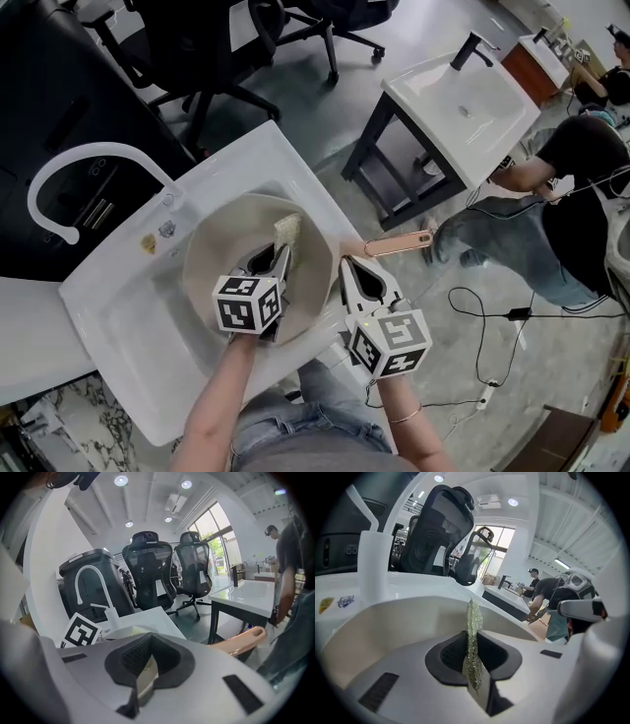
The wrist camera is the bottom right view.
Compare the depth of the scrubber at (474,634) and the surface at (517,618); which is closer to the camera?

the scrubber at (474,634)

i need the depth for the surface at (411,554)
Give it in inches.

approx. 14.2in

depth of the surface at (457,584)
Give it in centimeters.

approx. 27.9cm

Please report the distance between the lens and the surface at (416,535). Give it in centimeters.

approx. 31.5cm

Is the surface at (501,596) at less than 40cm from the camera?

no

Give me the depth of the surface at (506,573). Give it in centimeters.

approx. 371.4cm

